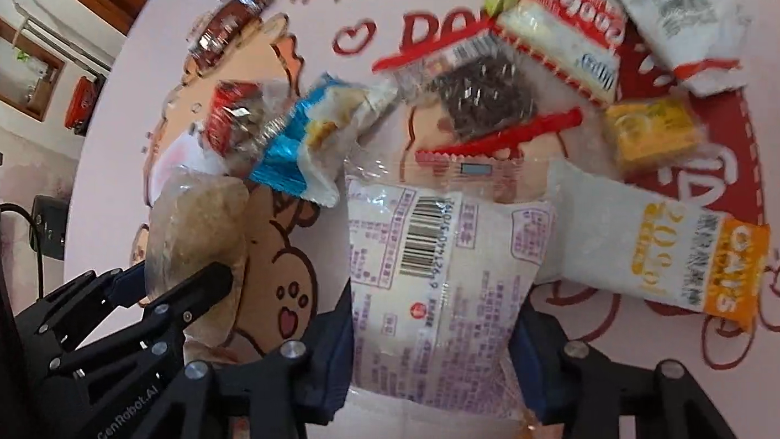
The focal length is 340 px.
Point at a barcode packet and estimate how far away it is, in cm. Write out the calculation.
Pixel: (442, 266)
Endpoints: (351, 281), (529, 290)
Size in the image = √((529 − 351)² + (290 − 281)²) = 178 px
True size ≈ 5.3 cm
Depth = focal length × true size ÷ size in the image = 340 × 5.3 ÷ 178 = 10.1 cm
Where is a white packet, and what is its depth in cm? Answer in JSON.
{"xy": [691, 21], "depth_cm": 10.3}
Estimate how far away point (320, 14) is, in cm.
20.7
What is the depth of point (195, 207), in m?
0.136
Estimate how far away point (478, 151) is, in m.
0.154
